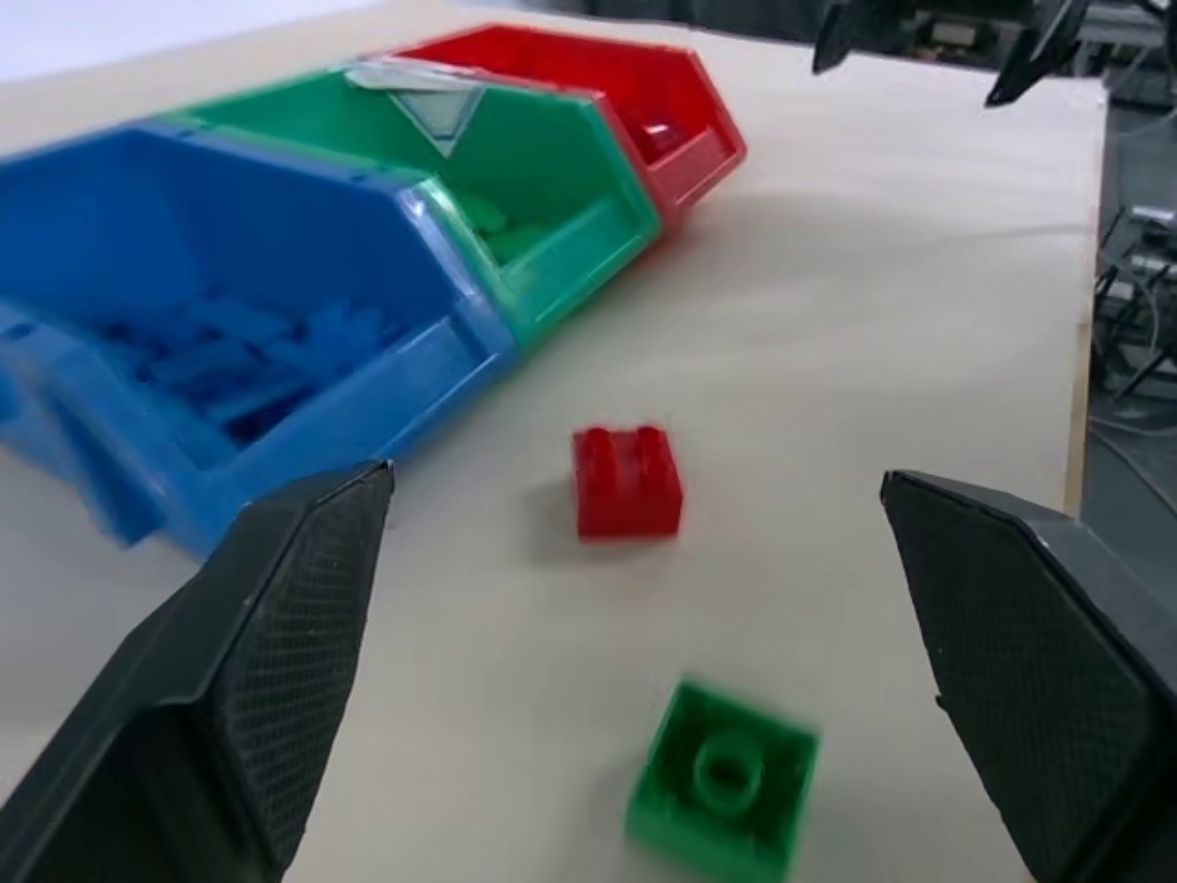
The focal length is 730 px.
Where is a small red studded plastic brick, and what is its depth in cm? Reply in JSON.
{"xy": [628, 473], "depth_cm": 21.9}
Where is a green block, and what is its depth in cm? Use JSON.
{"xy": [725, 780], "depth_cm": 14.9}
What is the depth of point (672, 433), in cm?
25.9
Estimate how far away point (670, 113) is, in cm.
41.8
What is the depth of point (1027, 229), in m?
0.390
